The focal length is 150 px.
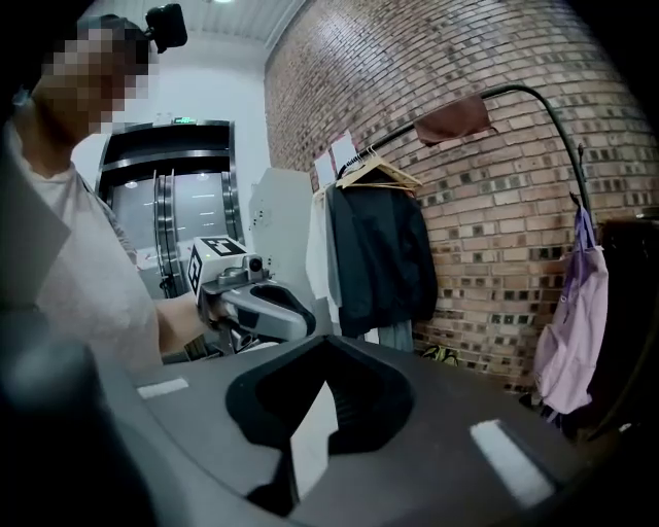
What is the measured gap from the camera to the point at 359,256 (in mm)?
549

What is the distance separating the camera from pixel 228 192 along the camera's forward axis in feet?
6.146

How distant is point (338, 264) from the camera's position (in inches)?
22.94

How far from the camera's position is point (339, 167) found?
3.578ft

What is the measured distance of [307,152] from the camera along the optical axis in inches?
52.88

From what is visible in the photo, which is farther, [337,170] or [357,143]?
[337,170]

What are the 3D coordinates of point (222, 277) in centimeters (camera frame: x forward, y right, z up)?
(16.6, -12.8, -2.0)

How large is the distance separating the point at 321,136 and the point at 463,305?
5.262ft

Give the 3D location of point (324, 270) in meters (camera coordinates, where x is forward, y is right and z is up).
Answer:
(0.706, -0.018, -0.043)

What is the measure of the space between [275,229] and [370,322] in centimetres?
100.1

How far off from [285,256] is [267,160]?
6.040 feet

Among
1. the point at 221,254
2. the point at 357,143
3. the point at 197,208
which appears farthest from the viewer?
the point at 197,208

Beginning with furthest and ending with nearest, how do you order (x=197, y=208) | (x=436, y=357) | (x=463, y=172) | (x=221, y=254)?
(x=197, y=208), (x=436, y=357), (x=463, y=172), (x=221, y=254)

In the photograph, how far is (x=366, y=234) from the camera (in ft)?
1.902

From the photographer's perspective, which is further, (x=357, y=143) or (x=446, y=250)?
(x=357, y=143)

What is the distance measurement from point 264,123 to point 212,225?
6.345 ft

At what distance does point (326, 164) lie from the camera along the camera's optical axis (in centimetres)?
118.5

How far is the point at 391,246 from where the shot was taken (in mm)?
620

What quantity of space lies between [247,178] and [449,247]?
241.3 centimetres

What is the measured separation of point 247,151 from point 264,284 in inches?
102.97

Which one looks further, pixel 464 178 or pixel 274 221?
pixel 274 221

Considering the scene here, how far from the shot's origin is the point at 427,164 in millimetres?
635

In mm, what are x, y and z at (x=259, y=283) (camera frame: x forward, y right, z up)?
(199, -93, -31)
